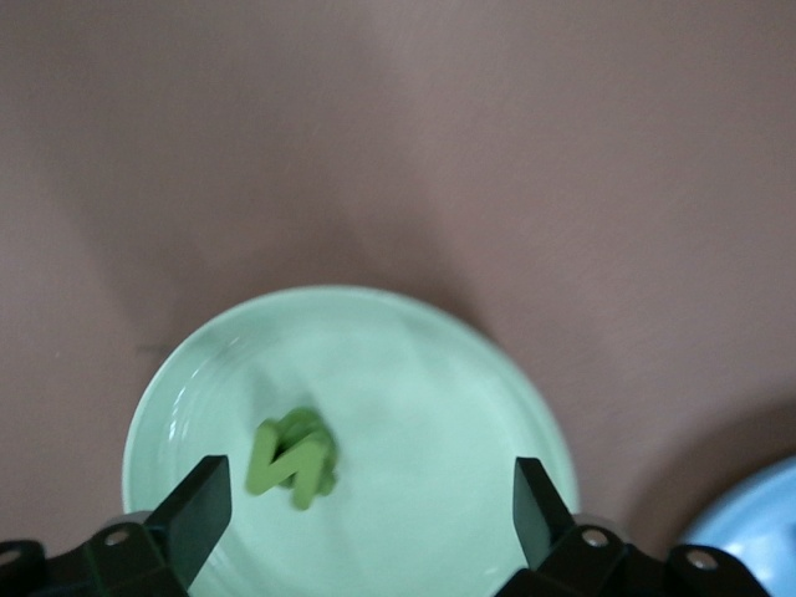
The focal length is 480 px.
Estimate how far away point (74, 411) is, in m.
0.242
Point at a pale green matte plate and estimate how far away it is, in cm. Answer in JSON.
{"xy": [432, 416], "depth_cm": 21.8}
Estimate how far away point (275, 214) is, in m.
0.216
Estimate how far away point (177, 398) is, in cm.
21.6
